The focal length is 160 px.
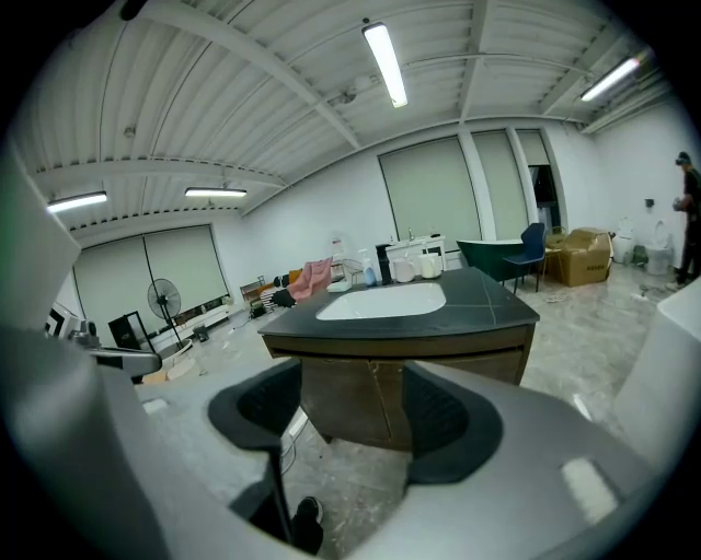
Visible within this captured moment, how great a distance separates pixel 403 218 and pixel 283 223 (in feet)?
9.518

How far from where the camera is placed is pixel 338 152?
282.4 cm

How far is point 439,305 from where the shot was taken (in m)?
0.433

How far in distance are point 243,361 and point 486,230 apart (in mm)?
4280

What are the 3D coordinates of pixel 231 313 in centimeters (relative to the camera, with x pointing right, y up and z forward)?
(-314.2, -88.0, 374.0)

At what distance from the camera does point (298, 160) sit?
112.50 inches

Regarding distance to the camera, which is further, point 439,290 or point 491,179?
point 491,179

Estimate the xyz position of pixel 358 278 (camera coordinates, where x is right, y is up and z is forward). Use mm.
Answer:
(151, 32, 3466)

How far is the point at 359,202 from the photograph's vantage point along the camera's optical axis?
315.2 centimetres

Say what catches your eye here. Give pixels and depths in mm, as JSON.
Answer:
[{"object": "cups", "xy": [422, 264], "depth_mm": 653}]

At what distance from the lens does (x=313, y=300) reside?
786mm

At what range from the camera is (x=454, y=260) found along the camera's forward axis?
2.714 m

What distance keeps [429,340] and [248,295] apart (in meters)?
4.807

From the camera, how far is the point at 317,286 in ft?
7.766

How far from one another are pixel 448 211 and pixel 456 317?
3.132 metres

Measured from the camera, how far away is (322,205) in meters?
3.429

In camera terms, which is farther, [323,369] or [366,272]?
[366,272]
